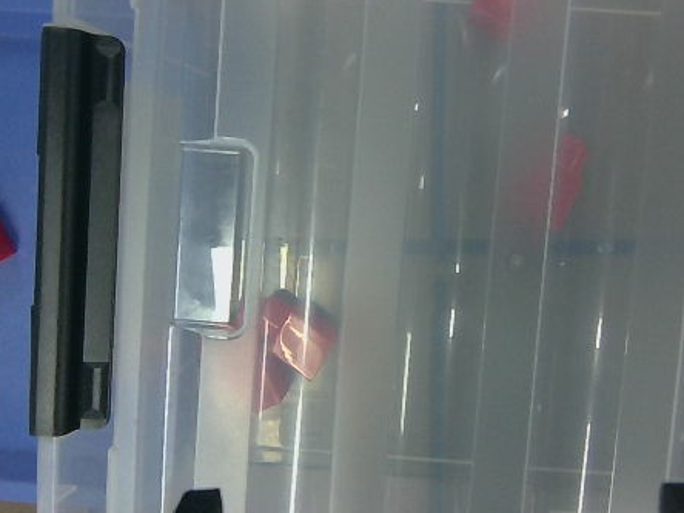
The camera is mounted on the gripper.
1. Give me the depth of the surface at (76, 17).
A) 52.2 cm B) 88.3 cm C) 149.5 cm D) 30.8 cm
D
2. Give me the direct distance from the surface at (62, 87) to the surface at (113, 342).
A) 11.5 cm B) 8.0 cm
A
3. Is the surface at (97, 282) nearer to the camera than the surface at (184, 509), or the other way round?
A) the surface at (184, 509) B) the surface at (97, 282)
A
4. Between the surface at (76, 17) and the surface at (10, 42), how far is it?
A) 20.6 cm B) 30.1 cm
A
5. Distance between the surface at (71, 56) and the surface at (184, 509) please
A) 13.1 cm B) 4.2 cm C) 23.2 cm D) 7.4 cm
C
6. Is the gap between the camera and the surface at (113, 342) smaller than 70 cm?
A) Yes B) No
A
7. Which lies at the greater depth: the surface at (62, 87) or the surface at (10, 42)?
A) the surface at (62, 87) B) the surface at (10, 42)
B
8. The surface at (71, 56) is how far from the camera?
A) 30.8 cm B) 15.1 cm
A
